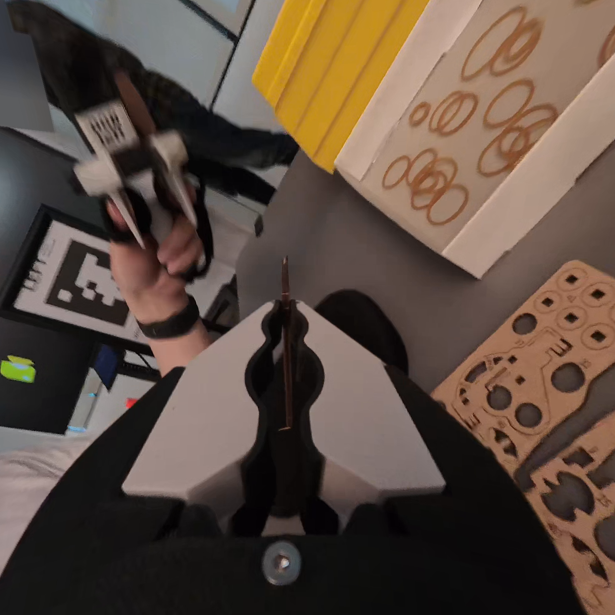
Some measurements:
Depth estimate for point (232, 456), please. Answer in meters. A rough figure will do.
0.07 meters
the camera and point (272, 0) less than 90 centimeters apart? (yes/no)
no
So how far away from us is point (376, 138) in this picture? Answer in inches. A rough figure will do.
12 inches
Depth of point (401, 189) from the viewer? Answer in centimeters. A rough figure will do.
27 centimeters
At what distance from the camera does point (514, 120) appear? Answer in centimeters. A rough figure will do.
21 centimeters
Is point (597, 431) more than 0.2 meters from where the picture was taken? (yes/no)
no
